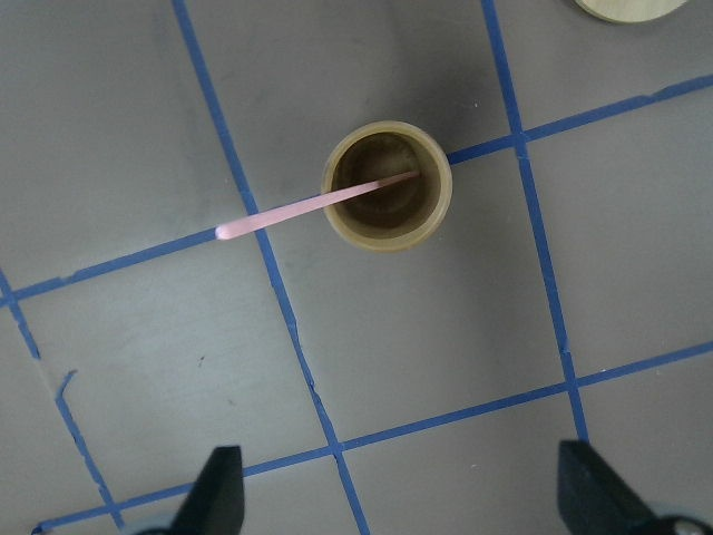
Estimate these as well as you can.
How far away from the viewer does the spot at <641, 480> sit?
approximately 52.5 centimeters

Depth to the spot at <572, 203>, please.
approximately 45.5 centimeters

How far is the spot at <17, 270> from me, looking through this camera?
approximately 47.3 centimeters

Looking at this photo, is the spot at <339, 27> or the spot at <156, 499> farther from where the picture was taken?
the spot at <156, 499>

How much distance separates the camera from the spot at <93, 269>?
approximately 47.3 centimeters

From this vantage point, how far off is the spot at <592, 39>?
approximately 42.2 centimeters

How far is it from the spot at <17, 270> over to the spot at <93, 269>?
approximately 7.1 centimeters

